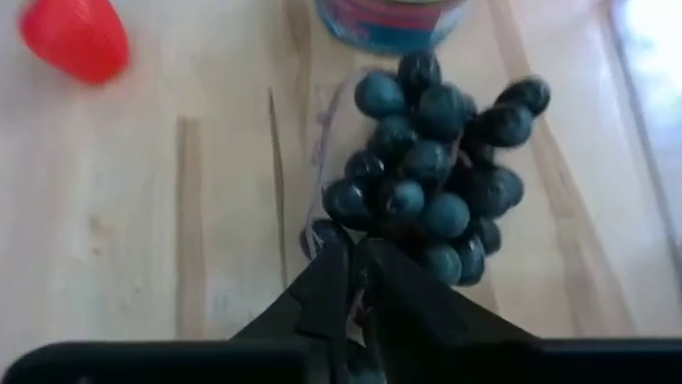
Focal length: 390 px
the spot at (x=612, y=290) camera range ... 17.1 centimetres.
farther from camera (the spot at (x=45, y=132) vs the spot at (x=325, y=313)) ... The spot at (x=45, y=132).
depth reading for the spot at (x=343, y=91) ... 19.2 centimetres.
